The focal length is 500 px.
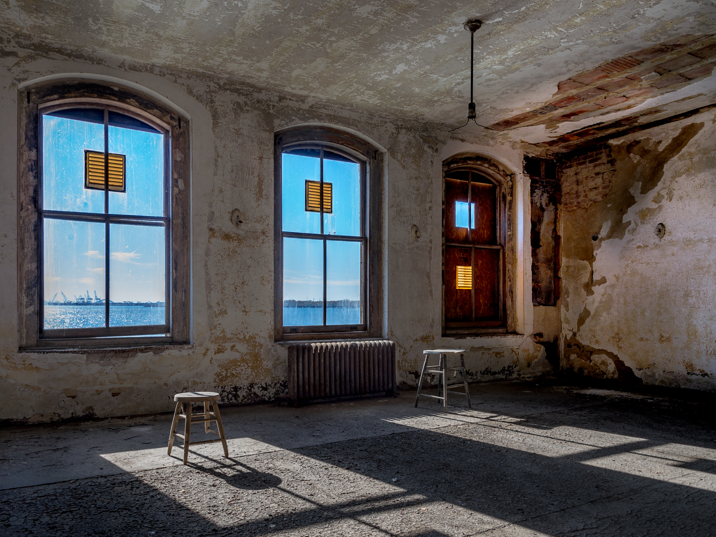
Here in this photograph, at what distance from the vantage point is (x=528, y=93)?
5.49 meters

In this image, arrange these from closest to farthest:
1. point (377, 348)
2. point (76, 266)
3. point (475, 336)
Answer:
point (76, 266), point (377, 348), point (475, 336)

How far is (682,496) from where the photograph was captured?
278 cm

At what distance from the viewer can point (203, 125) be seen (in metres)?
5.10

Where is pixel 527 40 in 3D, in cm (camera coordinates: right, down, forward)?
(145, -195, 429)

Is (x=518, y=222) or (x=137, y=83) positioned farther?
(x=518, y=222)

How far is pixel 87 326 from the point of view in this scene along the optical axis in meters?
4.68

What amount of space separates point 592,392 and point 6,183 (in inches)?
257

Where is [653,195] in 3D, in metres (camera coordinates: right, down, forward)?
(3.79, -0.93, 6.40)

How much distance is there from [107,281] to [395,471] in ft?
10.7

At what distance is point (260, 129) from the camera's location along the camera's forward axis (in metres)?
5.41

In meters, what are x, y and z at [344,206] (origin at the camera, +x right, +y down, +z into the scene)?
(-0.17, -0.75, 6.10)

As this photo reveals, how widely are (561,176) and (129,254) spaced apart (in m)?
6.18

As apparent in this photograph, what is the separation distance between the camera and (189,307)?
16.5 feet

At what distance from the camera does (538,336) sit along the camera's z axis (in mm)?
7315

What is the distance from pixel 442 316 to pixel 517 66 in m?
3.18

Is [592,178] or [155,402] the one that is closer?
[155,402]

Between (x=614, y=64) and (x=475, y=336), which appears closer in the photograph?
(x=614, y=64)

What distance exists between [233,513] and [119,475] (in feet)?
3.25

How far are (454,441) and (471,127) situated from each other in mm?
4357

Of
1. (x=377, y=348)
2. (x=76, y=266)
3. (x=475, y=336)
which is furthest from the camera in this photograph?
(x=475, y=336)

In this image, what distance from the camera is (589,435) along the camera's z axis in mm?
4071

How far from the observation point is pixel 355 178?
245 inches
